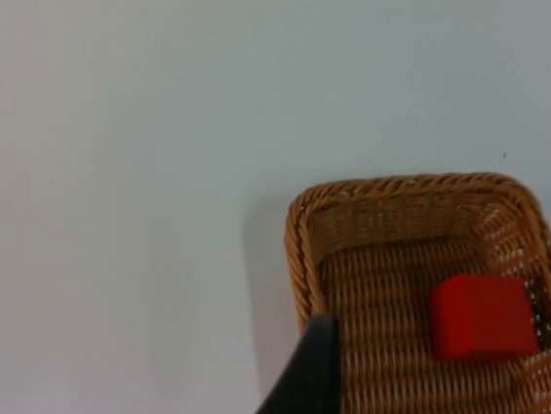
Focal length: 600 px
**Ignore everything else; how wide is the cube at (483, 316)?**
7.0 cm

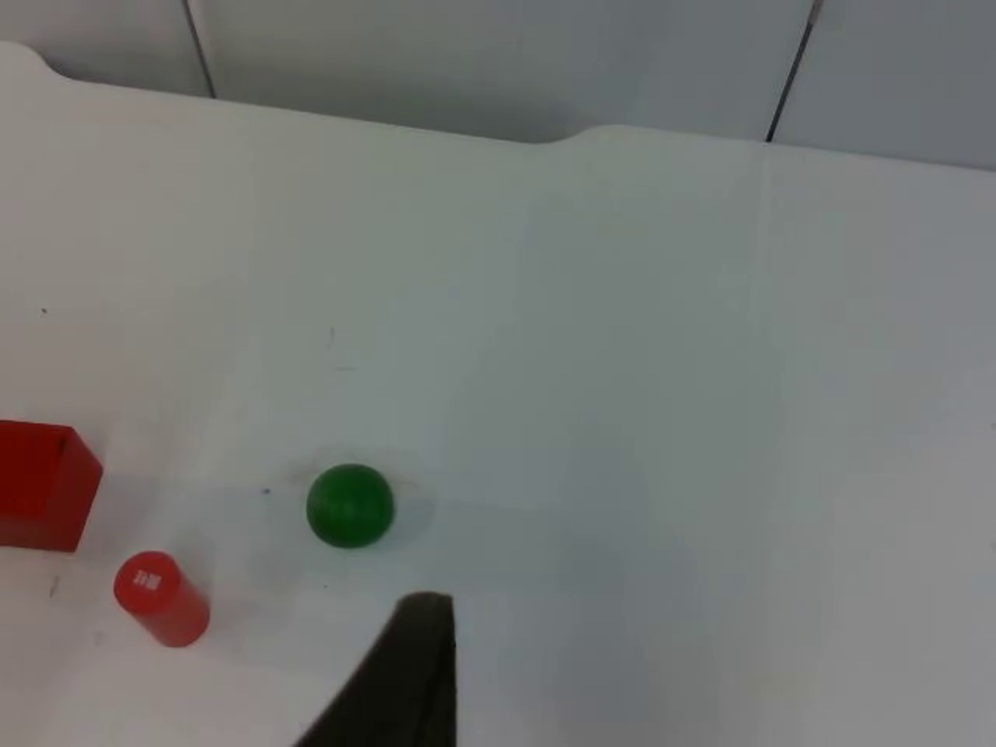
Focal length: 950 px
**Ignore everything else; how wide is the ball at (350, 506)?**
4.6 cm

